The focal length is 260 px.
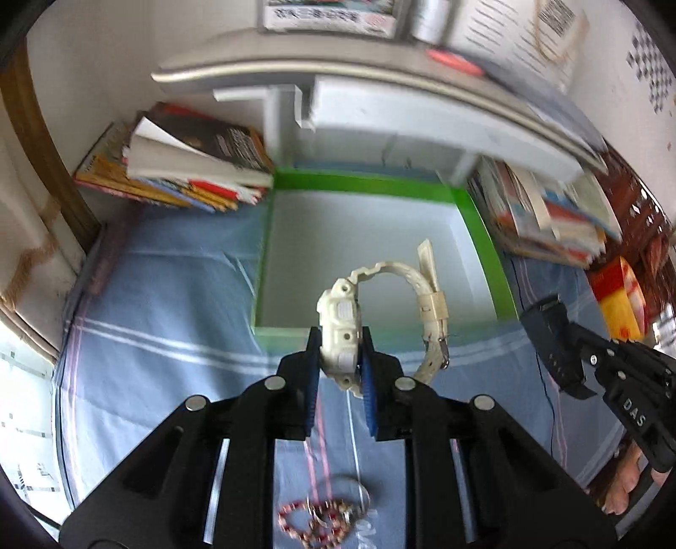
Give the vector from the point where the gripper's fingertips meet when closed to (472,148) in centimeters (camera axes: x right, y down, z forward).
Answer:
(9.1, -11.6, 1.5)

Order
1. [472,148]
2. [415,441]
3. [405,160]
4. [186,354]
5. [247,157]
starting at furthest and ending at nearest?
[405,160]
[247,157]
[186,354]
[472,148]
[415,441]

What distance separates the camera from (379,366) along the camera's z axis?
88 millimetres

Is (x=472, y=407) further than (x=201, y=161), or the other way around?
(x=201, y=161)

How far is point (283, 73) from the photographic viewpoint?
0.109 meters

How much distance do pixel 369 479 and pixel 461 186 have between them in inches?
19.79

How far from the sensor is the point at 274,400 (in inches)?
2.75

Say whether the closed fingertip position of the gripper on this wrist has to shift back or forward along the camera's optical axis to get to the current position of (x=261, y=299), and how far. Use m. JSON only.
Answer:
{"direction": "forward", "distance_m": 0.108}

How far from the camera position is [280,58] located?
10.7 cm

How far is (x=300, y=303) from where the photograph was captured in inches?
11.38

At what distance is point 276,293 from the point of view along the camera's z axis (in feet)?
0.945

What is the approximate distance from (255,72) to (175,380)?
0.289 meters

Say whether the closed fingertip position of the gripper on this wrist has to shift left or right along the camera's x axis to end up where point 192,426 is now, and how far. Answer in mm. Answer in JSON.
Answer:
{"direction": "left", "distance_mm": 39}

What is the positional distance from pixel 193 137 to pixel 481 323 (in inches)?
16.18

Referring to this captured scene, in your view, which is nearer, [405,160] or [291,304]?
[291,304]

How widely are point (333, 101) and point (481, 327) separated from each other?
23.8cm

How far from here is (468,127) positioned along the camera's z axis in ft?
0.431

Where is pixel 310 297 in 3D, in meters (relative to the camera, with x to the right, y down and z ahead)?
(-0.031, 0.033, 0.296)

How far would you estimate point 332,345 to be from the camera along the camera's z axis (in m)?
0.102

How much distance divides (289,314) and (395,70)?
24.9 centimetres

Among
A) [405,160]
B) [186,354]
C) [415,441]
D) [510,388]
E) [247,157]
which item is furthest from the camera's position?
[405,160]

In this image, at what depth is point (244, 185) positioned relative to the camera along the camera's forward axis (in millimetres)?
327

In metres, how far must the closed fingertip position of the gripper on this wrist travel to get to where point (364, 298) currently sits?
0.178

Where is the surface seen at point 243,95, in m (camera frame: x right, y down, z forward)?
(-0.061, -0.112, 0.133)

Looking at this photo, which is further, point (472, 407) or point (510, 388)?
point (510, 388)

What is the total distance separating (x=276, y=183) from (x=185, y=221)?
5.88 inches

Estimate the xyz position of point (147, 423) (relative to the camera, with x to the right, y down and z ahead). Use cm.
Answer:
(-20.9, 17.1, 18.9)
